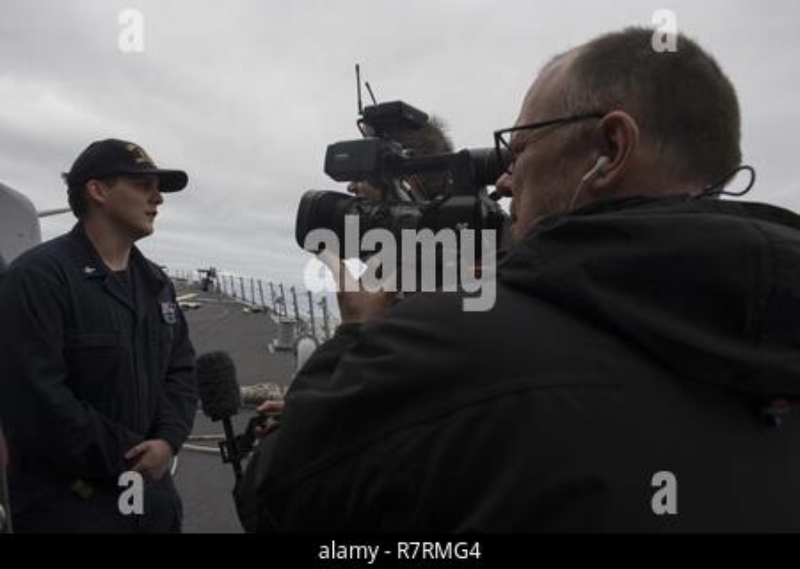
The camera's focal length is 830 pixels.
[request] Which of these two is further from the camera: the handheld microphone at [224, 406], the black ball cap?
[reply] The black ball cap
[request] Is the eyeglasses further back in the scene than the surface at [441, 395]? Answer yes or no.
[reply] Yes
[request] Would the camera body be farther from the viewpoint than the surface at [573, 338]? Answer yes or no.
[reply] Yes
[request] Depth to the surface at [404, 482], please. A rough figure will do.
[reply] 76 cm
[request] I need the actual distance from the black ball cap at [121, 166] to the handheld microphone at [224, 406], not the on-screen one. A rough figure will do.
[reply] 57 cm
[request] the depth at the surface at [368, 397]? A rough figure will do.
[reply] 77 cm
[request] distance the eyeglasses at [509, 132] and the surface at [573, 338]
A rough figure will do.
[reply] 31 cm
